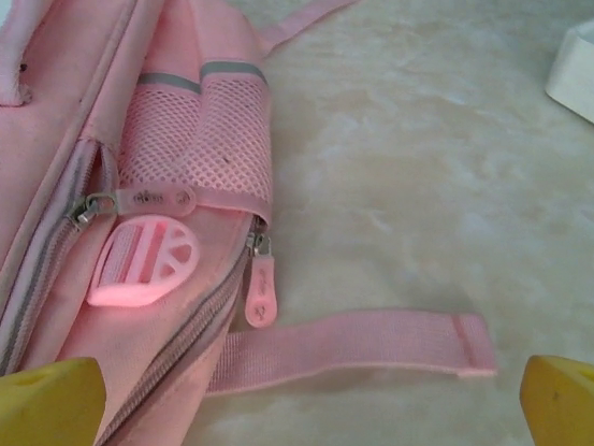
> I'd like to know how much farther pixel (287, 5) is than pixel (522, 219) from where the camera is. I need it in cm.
16.3
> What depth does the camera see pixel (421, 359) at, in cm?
17.2
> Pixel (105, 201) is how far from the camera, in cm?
15.6
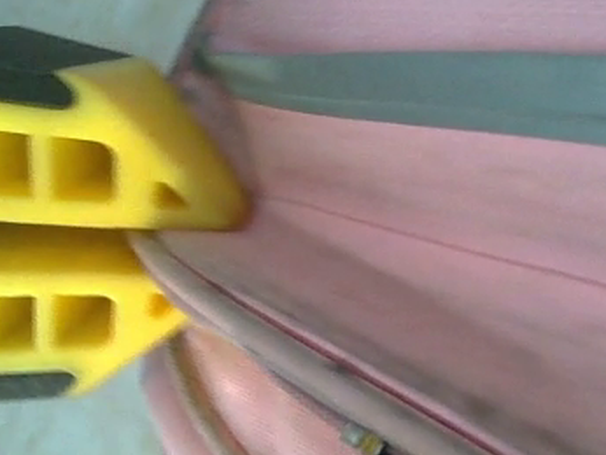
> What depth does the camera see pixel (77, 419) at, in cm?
30.8
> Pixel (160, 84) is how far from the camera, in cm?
13.9
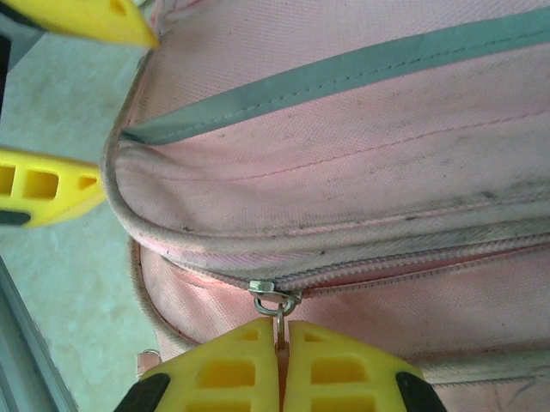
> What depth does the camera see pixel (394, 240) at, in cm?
7.8
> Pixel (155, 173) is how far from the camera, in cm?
11.8
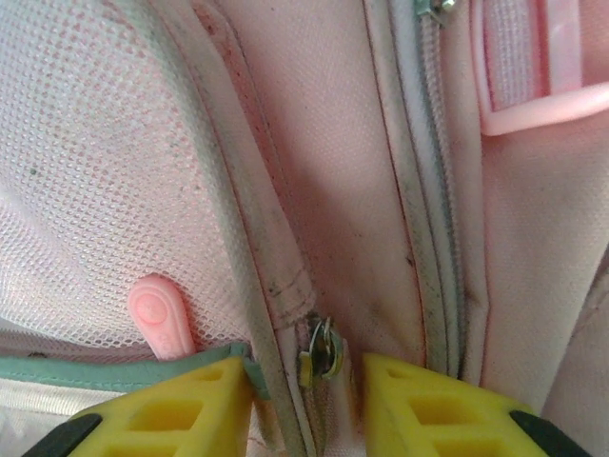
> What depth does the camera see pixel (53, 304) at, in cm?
8.8
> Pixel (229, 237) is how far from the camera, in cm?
7.0
